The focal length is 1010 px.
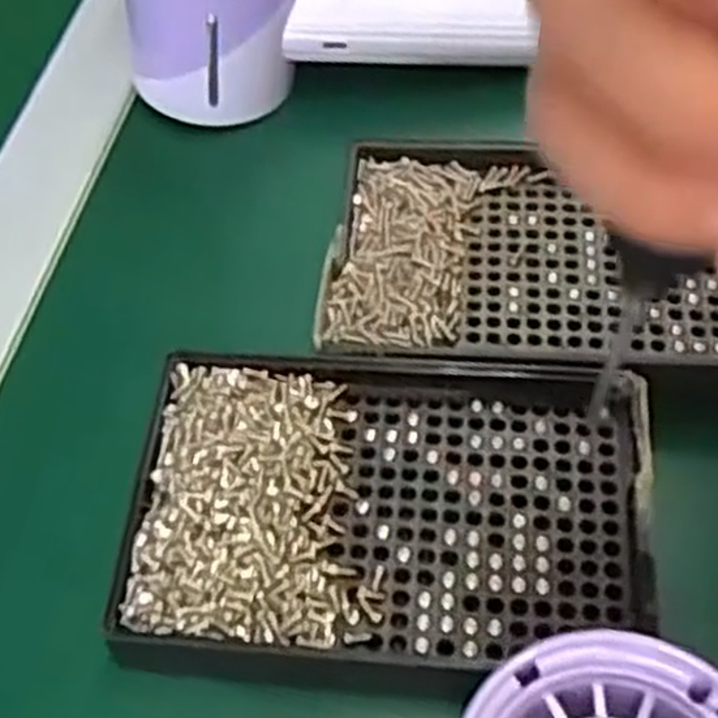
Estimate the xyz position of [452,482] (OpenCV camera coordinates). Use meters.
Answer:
(0.026, 0.034, 0.280)

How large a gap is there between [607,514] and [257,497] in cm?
9.5

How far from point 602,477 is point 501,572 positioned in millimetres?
41

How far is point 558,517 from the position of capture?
273mm

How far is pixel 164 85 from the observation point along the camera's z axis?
14.57 inches

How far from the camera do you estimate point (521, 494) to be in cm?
27.7

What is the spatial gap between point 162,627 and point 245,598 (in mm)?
22

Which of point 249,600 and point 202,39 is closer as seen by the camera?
point 249,600

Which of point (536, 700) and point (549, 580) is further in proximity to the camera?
point (549, 580)

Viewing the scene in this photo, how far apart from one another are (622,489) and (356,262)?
0.347 feet

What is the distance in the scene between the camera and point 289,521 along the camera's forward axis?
0.886 feet

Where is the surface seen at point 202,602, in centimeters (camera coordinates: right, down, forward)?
(-4.0, 6.2, 25.4)

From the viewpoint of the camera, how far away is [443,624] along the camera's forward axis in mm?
257

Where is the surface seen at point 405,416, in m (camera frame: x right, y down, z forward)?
(0.014, 0.017, 0.293)

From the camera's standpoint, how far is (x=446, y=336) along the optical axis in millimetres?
308

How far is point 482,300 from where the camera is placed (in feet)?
1.04

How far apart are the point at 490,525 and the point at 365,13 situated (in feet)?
0.64

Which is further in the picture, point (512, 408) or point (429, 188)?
point (429, 188)

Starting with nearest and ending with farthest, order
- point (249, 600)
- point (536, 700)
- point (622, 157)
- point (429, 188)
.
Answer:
point (622, 157), point (536, 700), point (249, 600), point (429, 188)

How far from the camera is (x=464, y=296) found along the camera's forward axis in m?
0.32

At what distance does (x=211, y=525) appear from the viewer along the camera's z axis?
26.7 cm

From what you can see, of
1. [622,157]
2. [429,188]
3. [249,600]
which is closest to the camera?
[622,157]
